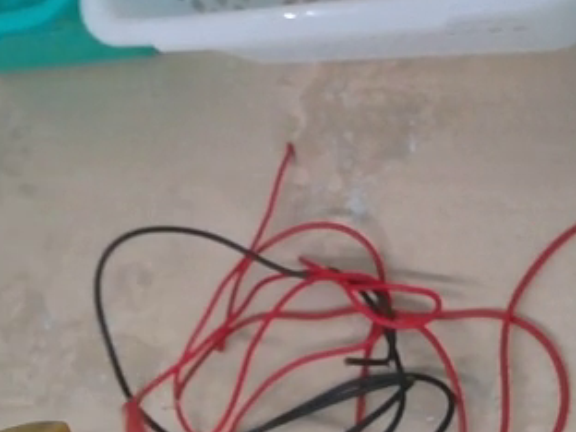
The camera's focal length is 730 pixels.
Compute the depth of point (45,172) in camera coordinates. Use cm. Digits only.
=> 51.4
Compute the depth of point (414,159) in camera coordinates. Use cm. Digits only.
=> 36.0
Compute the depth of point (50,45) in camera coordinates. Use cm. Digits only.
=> 46.4
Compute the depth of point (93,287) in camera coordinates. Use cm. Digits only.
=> 45.5
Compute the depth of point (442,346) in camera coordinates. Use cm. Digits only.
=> 32.6
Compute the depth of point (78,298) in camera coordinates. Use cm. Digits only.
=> 46.0
